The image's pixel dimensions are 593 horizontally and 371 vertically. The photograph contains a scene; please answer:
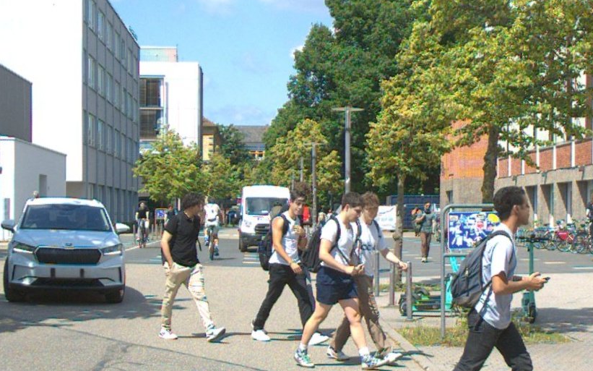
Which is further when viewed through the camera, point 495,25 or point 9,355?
point 495,25

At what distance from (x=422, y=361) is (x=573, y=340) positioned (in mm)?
2554

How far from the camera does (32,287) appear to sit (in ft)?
59.7

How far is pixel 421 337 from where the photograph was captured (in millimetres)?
14323

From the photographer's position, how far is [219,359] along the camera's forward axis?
1250 centimetres

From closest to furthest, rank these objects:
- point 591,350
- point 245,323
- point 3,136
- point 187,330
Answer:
1. point 591,350
2. point 187,330
3. point 245,323
4. point 3,136

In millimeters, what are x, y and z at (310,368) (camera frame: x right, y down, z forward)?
(141, 1776, 11841)

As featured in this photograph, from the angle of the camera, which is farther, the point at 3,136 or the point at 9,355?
the point at 3,136

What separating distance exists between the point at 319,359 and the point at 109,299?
6.61m

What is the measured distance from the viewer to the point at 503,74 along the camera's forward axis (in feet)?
43.7

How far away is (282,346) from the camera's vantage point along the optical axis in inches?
556

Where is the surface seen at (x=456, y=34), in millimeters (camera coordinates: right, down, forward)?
(2091, -1871, 15265)

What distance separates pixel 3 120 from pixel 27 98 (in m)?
6.00

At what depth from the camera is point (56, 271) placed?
18.1 metres

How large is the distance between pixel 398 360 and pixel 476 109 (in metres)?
3.03

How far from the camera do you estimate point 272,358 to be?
12791 millimetres

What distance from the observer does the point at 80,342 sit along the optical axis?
545 inches

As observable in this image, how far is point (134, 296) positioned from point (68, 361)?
928 cm

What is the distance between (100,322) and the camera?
53.5 ft

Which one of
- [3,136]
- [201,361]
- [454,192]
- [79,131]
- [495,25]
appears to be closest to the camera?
[201,361]

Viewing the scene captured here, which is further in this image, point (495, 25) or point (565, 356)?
point (495, 25)

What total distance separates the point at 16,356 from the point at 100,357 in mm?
887

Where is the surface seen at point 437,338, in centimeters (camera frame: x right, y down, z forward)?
(179, 184, 1471)
